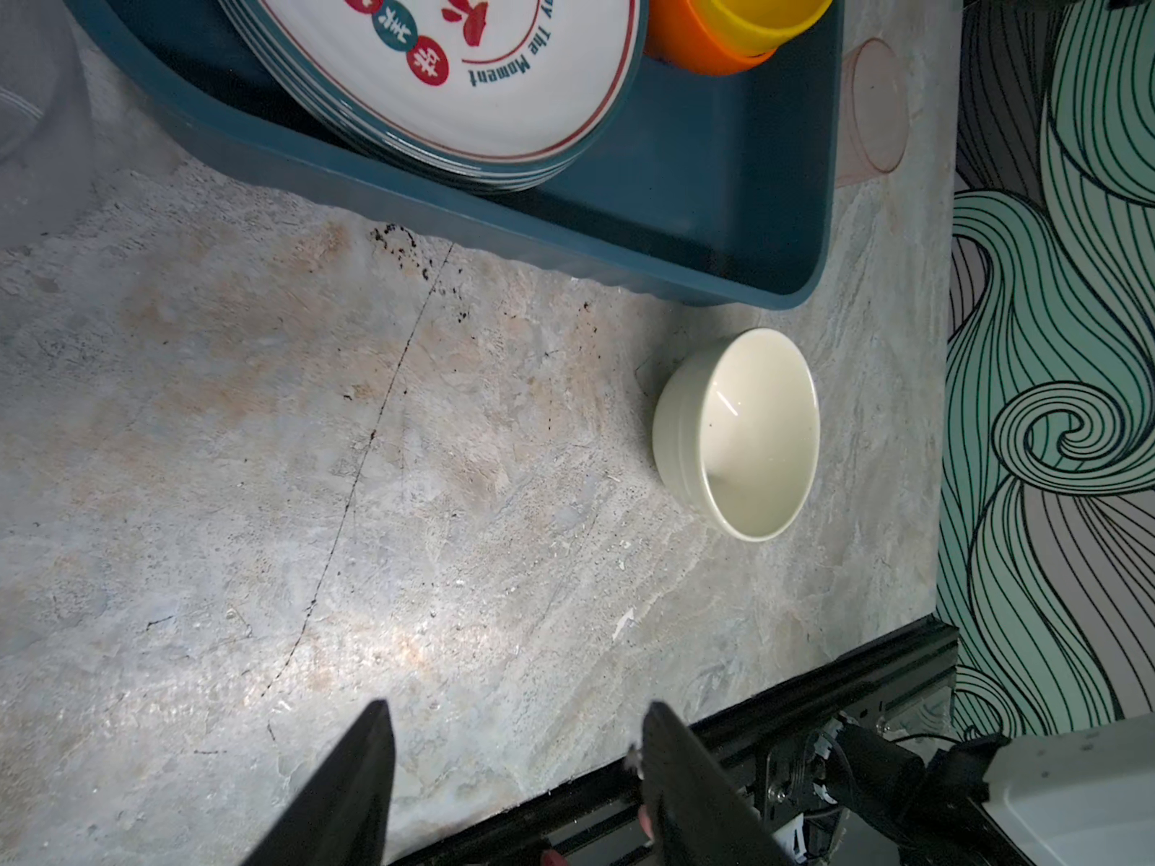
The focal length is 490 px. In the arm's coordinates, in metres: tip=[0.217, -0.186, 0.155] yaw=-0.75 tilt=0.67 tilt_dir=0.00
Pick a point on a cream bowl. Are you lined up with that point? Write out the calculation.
Cream bowl: pixel (735, 428)
Going straight down, the gripper lands at: (344, 556)
Gap right in the image ≈ 0.256 m
Gap up in the image ≈ 0.055 m
Image right, in the arm's axes = (cos(yaw), sin(yaw)) = (cos(-0.75), sin(-0.75)) = (0.732, -0.682)
Image up, in the arm's axes = (-sin(yaw), cos(yaw)) = (0.682, 0.732)
Move = gap right × image right + gap up × image up = 0.256 × (0.732, -0.682) + 0.055 × (0.682, 0.732) = (0.225, -0.134) m
Goal = tip + move = (0.217, -0.186) + (0.225, -0.134) = (0.442, -0.320) m
Length of the move = √(0.225² + (-0.134)²) = 0.262 m
Lined up (within 0.02 m)? 0.262 ≥ 0.02, so no
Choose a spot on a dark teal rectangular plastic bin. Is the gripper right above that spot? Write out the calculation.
Dark teal rectangular plastic bin: pixel (687, 211)
Going straight down, the gripper lands at: (344, 556)
Gap right in the image ≈ 0.218 m
Gap up in the image ≈ 0.190 m
Image right, in the arm's axes = (cos(yaw), sin(yaw)) = (cos(-0.75), sin(-0.75)) = (0.732, -0.682)
Image up, in the arm's axes = (-sin(yaw), cos(yaw)) = (0.682, 0.732)
Move = gap right × image right + gap up × image up = 0.218 × (0.732, -0.682) + 0.190 × (0.682, 0.732) = (0.289, -0.010) m
Goal = tip + move = (0.217, -0.186) + (0.289, -0.010) = (0.506, -0.196) m
Length of the move = √(0.289² + (-0.010)²) = 0.289 m
Lined up (within 0.02 m)? 0.289 ≥ 0.02, so no
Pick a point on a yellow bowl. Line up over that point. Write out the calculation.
Yellow bowl: pixel (750, 28)
Going straight down, the gripper lands at: (344, 556)
Gap right in the image ≈ 0.180 m
Gap up in the image ≈ 0.241 m
Image right, in the arm's axes = (cos(yaw), sin(yaw)) = (cos(-0.75), sin(-0.75)) = (0.732, -0.682)
Image up, in the arm's axes = (-sin(yaw), cos(yaw)) = (0.682, 0.732)
Move = gap right × image right + gap up × image up = 0.180 × (0.732, -0.682) + 0.241 × (0.682, 0.732) = (0.296, 0.054) m
Goal = tip + move = (0.217, -0.186) + (0.296, 0.054) = (0.513, -0.132) m
Length of the move = √(0.296² + 0.054²) = 0.301 m
Lined up before the move (within 0.02 m)? 0.301 ≥ 0.02, so no
